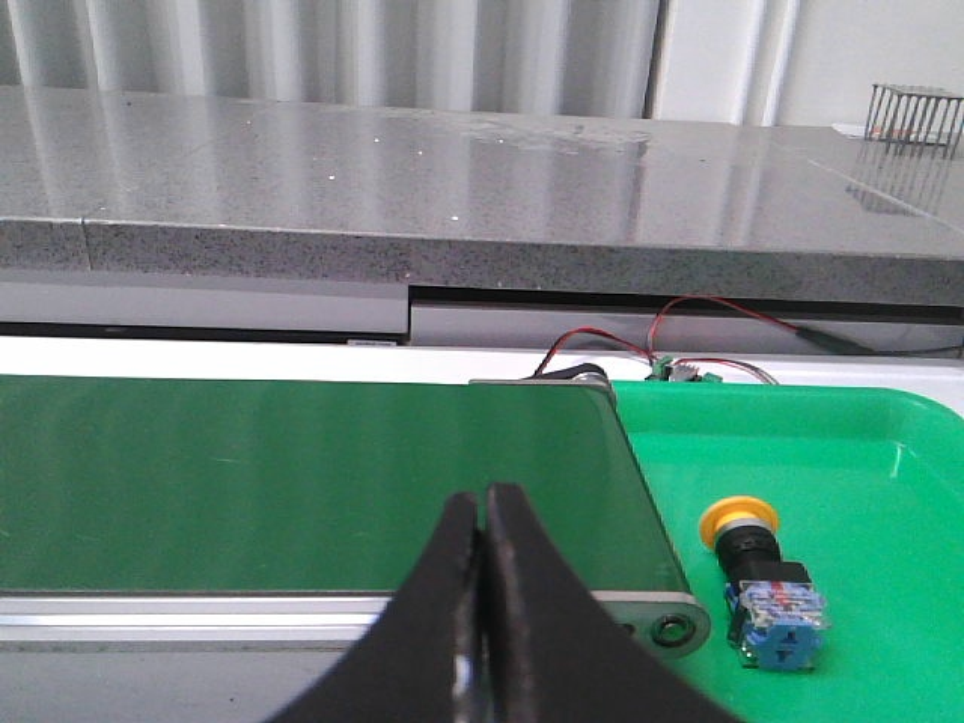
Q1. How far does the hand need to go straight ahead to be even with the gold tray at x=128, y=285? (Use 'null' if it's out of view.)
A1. null

